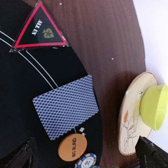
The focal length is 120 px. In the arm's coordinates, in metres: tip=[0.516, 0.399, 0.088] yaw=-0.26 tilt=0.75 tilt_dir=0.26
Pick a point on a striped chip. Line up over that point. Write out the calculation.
Striped chip: at (87, 162)
Where the gripper would land: (56, 124)
Gap right in the image ~ 0.047 m
Gap up in the image ~ -0.086 m
Image right, in the arm's axes = (cos(yaw), sin(yaw)) = (cos(-0.26), sin(-0.26)) = (0.966, -0.257)
Image up, in the arm's axes = (-sin(yaw), cos(yaw)) = (0.257, 0.966)
Move = gap right * image right + gap up * image up = 0.047 * (0.966, -0.257) + (-0.086) * (0.257, 0.966) = (0.023, -0.095) m
Goal = tip + move = (0.516, 0.399) + (0.023, -0.095) = (0.539, 0.304) m
Length of the move = sqrt(0.023**2 + (-0.095)**2) = 0.098 m
Lined up to begin with (within 0.02 m)? 0.098 >= 0.02, so no
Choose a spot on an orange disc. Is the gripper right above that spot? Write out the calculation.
Orange disc: at (72, 148)
Where the gripper would land: (56, 124)
Gap right in the image ~ 0.020 m
Gap up in the image ~ -0.044 m
Image right, in the arm's axes = (cos(yaw), sin(yaw)) = (cos(-0.26), sin(-0.26)) = (0.966, -0.257)
Image up, in the arm's axes = (-sin(yaw), cos(yaw)) = (0.257, 0.966)
Move = gap right * image right + gap up * image up = 0.020 * (0.966, -0.257) + (-0.044) * (0.257, 0.966) = (0.008, -0.048) m
Goal = tip + move = (0.516, 0.399) + (0.008, -0.048) = (0.524, 0.351) m
Length of the move = sqrt(0.008**2 + (-0.048)**2) = 0.049 m
Lined up (within 0.02 m)? 0.049 >= 0.02, so no
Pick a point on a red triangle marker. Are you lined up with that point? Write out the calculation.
Red triangle marker: at (40, 28)
Where the gripper would land: (56, 124)
Gap right in the image ~ -0.022 m
Gap up in the image ~ 0.112 m
Image right, in the arm's axes = (cos(yaw), sin(yaw)) = (cos(-0.26), sin(-0.26)) = (0.966, -0.257)
Image up, in the arm's axes = (-sin(yaw), cos(yaw)) = (0.257, 0.966)
Move = gap right * image right + gap up * image up = -0.022 * (0.966, -0.257) + 0.112 * (0.257, 0.966) = (0.008, 0.114) m
Goal = tip + move = (0.516, 0.399) + (0.008, 0.114) = (0.524, 0.513) m
Length of the move = sqrt(0.008**2 + 0.114**2) = 0.114 m
Lined up (within 0.02 m)? 0.114 >= 0.02, so no
